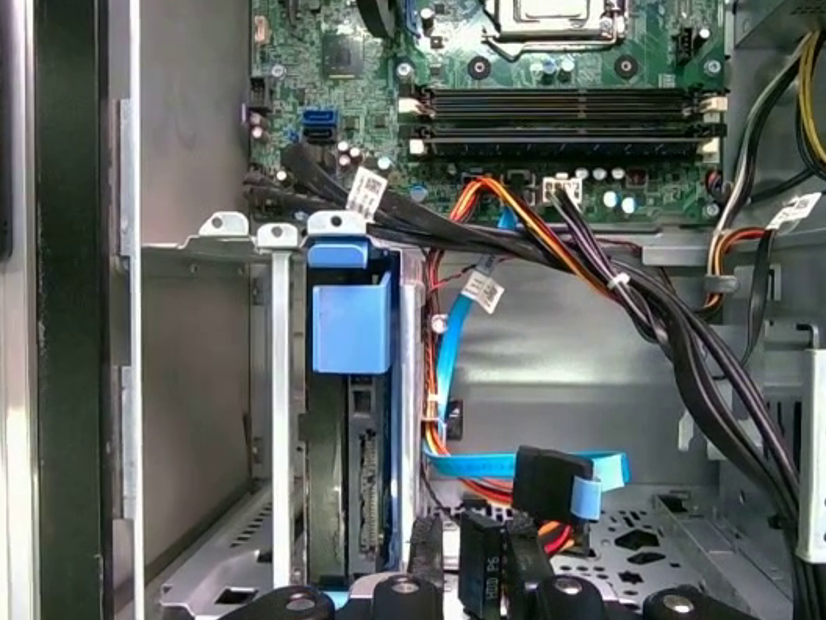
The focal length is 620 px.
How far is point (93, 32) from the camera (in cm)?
16.9
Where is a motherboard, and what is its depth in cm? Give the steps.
Location: (537, 55)
Endpoints: (251, 72), (725, 72)
Span in the image = 725 - 251 = 474 px
Physical span ≈ 24.5 cm
Depth = focal length * physical span / span in the image = 620 * 24.5 / 474 = 32.0 cm
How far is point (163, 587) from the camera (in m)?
0.20
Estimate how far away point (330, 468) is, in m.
0.19
